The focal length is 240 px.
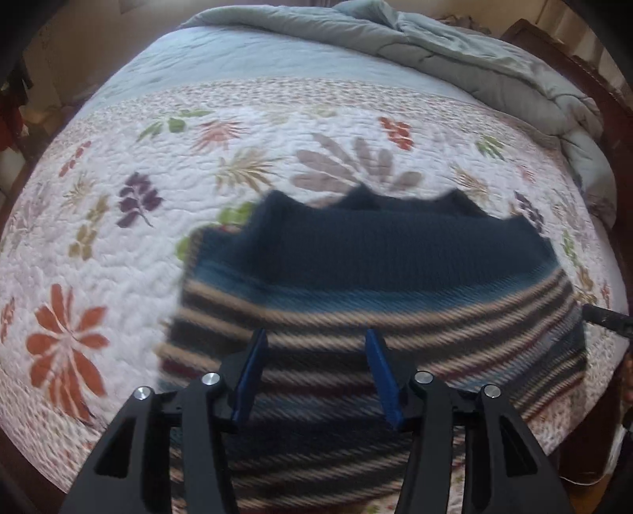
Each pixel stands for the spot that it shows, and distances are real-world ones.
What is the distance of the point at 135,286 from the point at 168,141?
232 mm

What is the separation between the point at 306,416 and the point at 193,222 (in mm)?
208

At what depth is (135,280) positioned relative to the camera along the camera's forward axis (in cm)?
18.9

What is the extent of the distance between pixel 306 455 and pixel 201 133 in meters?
0.400

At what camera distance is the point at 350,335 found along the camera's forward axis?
16.5cm

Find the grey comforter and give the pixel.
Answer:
[454, 43]

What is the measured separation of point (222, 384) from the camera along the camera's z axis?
7.5cm

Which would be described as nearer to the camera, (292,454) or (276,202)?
(292,454)

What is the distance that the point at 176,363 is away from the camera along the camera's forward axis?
5.37 inches

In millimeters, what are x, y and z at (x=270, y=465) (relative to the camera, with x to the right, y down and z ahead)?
(-31, 137, 126)

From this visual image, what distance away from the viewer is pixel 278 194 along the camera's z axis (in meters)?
0.212

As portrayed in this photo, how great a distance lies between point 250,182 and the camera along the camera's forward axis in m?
0.255

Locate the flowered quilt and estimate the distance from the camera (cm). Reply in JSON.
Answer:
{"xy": [118, 221], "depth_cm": 21.1}

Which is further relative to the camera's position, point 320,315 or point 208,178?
point 208,178

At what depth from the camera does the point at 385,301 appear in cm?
17.7

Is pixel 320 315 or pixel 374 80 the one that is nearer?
pixel 320 315

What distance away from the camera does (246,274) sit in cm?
17.2

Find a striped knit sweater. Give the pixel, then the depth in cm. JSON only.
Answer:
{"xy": [376, 285], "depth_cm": 18.2}

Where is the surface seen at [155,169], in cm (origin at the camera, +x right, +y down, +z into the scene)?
(-21.2, -13.2, 25.2)

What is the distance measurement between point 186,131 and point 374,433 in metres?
0.434
